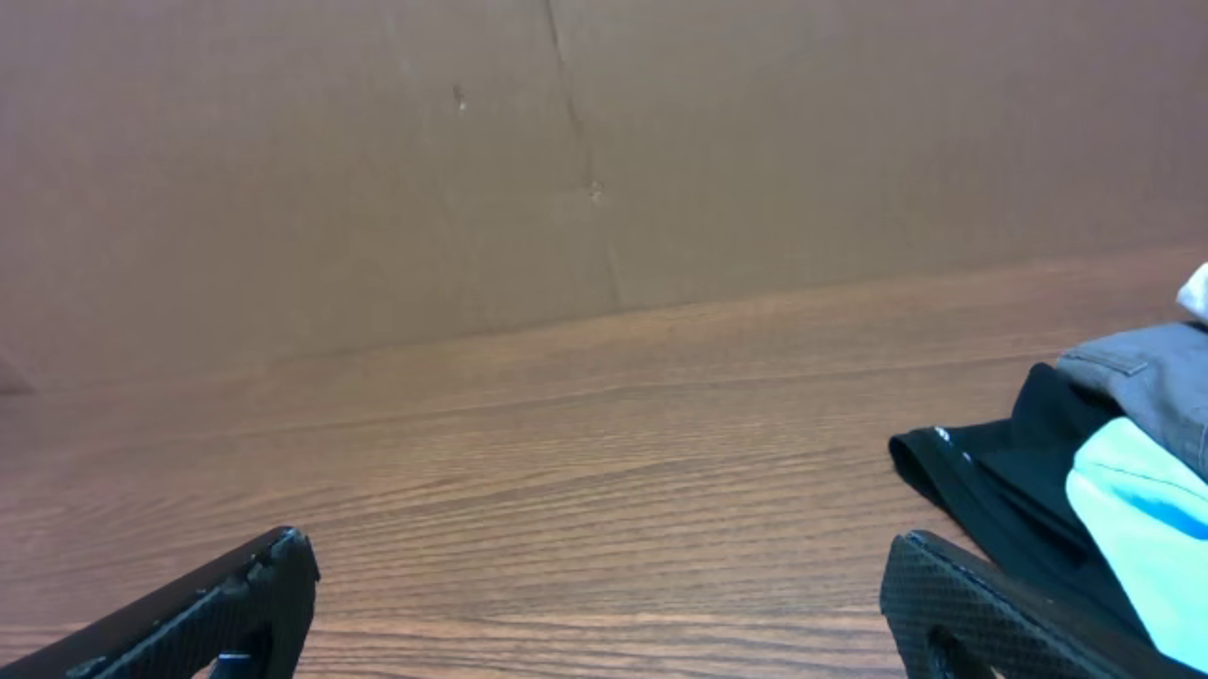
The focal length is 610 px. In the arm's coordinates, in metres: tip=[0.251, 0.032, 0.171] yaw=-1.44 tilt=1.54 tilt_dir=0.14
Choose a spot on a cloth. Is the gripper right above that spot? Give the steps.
Cloth: pixel (1139, 496)
Where the gripper would land: below the picture
Error right in the picture ≈ 0.212 m
Error up in the picture ≈ 0.144 m
Picture right, in the arm's axes = (cos(yaw), sin(yaw)) = (cos(-1.44), sin(-1.44)) = (0.130, -0.991)
Picture up, in the arm's axes = (-sin(yaw), cos(yaw)) = (0.991, 0.130)
Move = error right × picture right + error up × picture up = 0.212 × (0.130, -0.991) + 0.144 × (0.991, 0.130) = (0.170, -0.191) m
Target = tip + move = (0.251, 0.032) + (0.170, -0.191) = (0.421, -0.159) m
Length of the move = √(0.170² + (-0.191)²) = 0.256 m
Lined up (within 0.02 m)? 0.256 ≥ 0.02, so no
